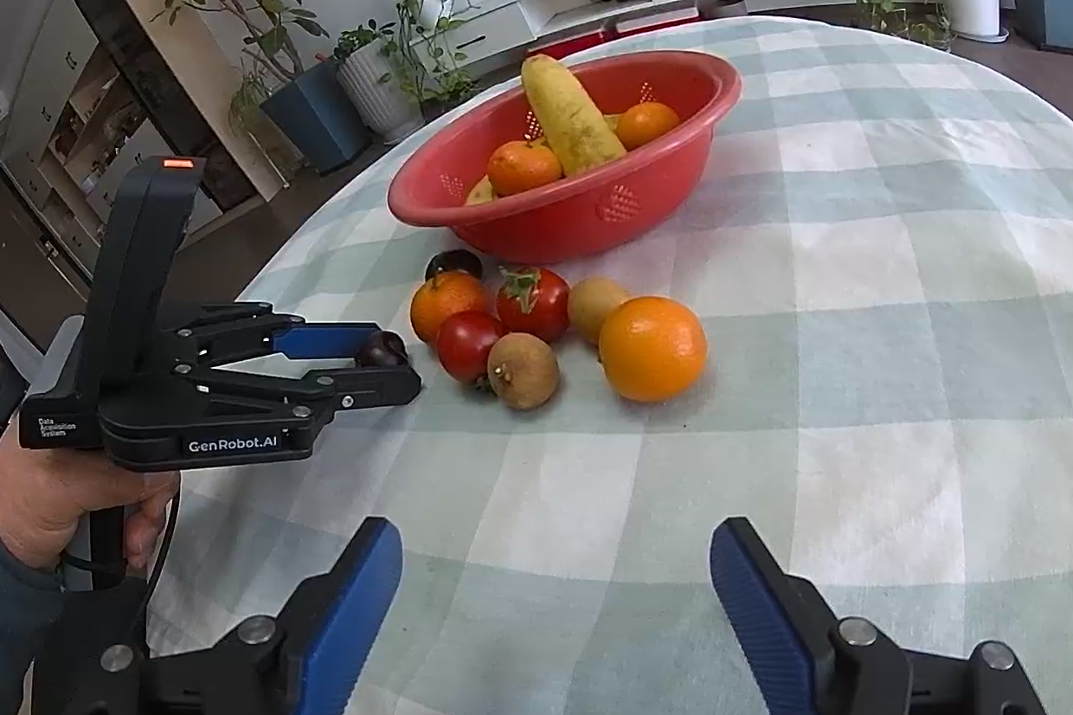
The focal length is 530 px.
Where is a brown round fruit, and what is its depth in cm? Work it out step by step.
Location: (523, 370)
Opposite edges: (523, 333), (523, 409)
Size in the image = 409 - 333 = 76 px
Physical size ≈ 2.8 cm
Depth = focal length · physical size / size in the image = 530 · 2.8 / 76 = 19.5 cm
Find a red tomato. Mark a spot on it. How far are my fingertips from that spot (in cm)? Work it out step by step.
Where the fingertips would meet: at (557, 533), depth ≈ 12.9 cm
Red tomato: at (533, 299), depth ≈ 20.5 cm
Ahead = object depth - fingertip depth = 20.5 - 12.9 = 7.6 cm
Right of the fingertips ≈ -0.9 cm
Down from the fingertips ≈ -7.1 cm
Total distance = √(ahead² + right² + down²) = √(7.6² + (-0.9)² + (-7.1)²) = 10.4 cm
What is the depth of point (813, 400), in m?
0.157
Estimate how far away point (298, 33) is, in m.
1.959
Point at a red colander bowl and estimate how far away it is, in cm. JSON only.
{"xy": [586, 214], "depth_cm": 21.1}
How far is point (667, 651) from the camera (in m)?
0.127
